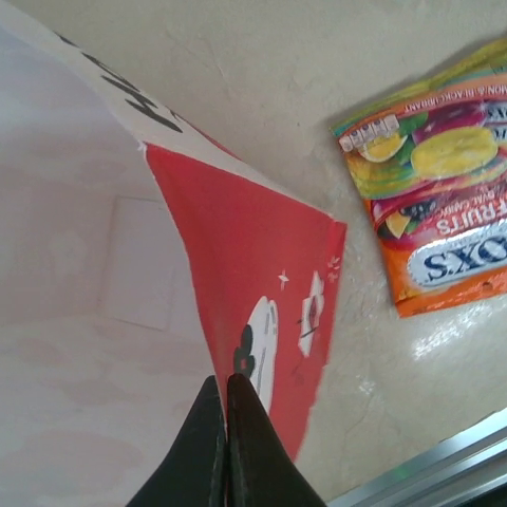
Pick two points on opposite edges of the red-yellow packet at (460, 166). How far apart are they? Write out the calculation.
Physical span ≈ 16.2 cm
Opposite edges: (429, 81), (505, 291)
Apparent span = √((505 − 429)² + (291 − 81)²) = 223 px
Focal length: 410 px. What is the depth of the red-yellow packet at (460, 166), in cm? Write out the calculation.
Distance from the camera = focal length × physical span ÷ apparent span = 410 × 16.2 ÷ 223 = 29.8 cm
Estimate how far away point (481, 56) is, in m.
0.274
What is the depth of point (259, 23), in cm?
32.2
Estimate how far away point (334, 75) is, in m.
0.315
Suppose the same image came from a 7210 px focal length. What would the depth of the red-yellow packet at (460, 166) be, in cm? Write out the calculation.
Distance from the camera = focal length × physical span ÷ apparent span = 7210 × 16.2 ÷ 223 = 523.8 cm
